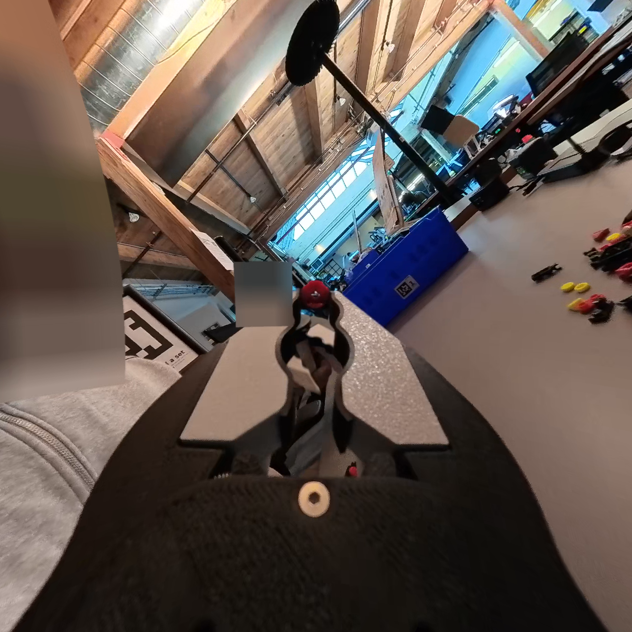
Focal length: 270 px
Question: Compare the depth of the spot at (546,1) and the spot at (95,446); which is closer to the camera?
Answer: the spot at (95,446)

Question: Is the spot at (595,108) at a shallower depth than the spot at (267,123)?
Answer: yes

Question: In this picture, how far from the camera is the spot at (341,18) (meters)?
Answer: 3.19 m

